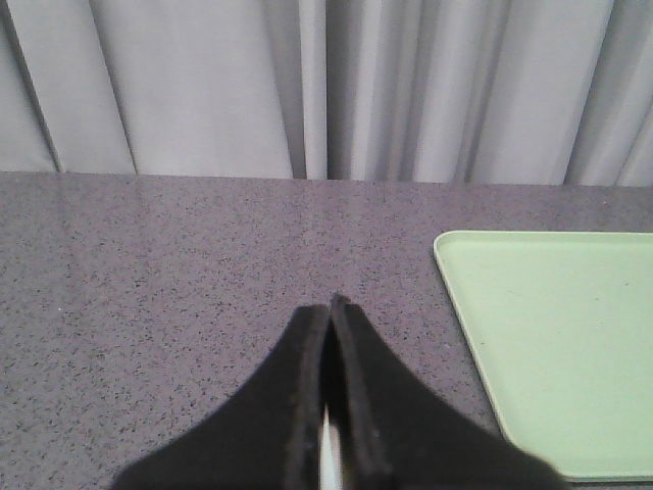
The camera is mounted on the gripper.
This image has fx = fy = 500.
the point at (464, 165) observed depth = 66.4 cm
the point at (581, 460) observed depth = 30.7 cm
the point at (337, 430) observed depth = 10.1 cm
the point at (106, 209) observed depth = 54.8 cm
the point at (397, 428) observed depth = 6.8 cm
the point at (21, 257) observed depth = 46.9 cm
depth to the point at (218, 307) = 41.9 cm
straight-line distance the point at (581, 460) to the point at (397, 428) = 30.3 cm
